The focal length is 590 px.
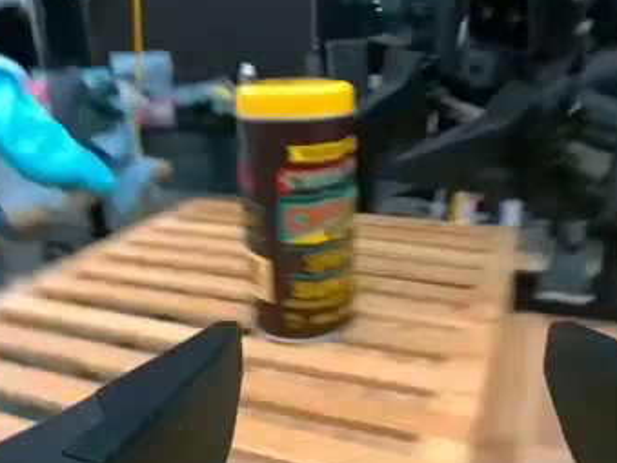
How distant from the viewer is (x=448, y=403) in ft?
0.690

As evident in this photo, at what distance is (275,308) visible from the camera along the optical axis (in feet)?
0.838

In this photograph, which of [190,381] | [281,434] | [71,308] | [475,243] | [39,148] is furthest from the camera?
[39,148]

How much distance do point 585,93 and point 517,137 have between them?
3.5cm

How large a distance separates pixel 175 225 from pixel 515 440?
11.90 inches

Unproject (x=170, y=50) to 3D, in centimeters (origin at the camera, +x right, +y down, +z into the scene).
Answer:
(-83.9, -110.1, 362.6)

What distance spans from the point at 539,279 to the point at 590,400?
2.025 ft

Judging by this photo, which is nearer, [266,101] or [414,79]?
[266,101]

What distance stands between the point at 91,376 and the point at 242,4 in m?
3.504

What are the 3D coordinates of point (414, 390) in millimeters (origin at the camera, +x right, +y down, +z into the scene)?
(40, 60, 220)

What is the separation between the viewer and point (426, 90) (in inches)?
13.27

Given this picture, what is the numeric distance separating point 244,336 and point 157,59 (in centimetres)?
336.0

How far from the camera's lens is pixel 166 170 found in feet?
5.605

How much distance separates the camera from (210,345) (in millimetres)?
90

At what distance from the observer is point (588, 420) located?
0.087m

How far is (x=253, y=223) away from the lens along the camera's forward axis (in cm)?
24.6

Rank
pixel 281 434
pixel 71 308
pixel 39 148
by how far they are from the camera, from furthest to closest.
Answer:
pixel 39 148 > pixel 71 308 > pixel 281 434

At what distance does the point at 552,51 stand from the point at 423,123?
79 mm

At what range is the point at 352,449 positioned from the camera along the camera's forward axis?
189mm

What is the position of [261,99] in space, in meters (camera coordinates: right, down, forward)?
(-0.018, -0.050, 0.224)

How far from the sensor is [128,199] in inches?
60.00

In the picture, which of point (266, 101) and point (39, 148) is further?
point (39, 148)
